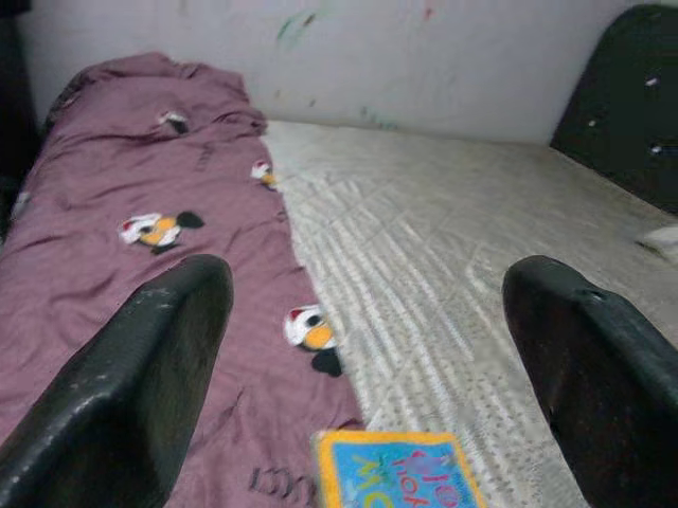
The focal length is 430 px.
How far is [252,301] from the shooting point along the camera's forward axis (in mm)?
632

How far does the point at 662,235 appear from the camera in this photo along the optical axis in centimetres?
110.1

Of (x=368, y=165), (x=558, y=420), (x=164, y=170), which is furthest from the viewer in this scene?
(x=368, y=165)

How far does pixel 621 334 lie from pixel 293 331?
0.55 meters

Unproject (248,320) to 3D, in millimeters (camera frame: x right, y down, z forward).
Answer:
(-132, 92, 601)

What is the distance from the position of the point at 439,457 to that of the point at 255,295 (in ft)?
1.08

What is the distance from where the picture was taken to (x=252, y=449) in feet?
1.37

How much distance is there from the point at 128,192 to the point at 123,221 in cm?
9.9

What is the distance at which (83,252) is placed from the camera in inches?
25.66

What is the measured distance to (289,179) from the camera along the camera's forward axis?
102.6 cm

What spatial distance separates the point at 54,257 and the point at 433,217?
2.437 feet

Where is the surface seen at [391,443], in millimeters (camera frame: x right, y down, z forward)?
(52, 206, 467)

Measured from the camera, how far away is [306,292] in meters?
0.67

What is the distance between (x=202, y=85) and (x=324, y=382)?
0.96 metres

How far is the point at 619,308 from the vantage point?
7.0 cm

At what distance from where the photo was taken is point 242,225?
78.5cm

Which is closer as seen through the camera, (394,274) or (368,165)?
(394,274)

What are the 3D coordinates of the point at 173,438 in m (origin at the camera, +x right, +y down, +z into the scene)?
(-0.029, 0.031, 0.072)

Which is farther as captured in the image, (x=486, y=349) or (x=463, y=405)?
(x=486, y=349)

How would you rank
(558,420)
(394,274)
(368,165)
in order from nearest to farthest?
(558,420)
(394,274)
(368,165)

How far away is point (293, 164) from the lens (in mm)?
1103

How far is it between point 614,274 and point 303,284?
716 mm

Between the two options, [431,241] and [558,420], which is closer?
[558,420]
